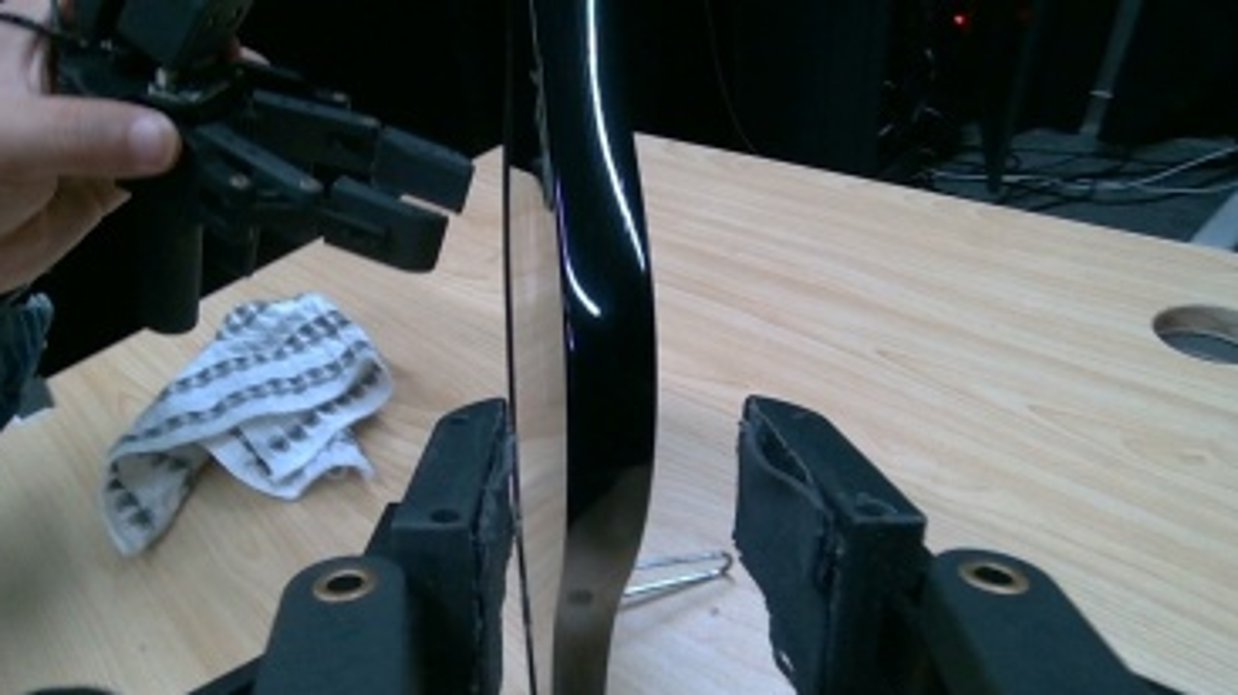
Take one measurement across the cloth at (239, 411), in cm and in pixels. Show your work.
True size ≈ 13.6 cm
Edges: (109, 456), (383, 363)
Size in the image = √((383 - 109)² + (456 - 363)²) = 289 px
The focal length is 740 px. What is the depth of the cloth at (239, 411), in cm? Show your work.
Distance = focal length · true size / size in the image = 740 · 13.6 / 289 = 34.8 cm
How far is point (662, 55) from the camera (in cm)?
151.4
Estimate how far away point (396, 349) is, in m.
0.455
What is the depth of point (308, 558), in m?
0.335
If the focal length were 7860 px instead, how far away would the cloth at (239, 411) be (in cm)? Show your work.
Distance = focal length · true size / size in the image = 7860 · 13.6 / 289 = 369.9 cm
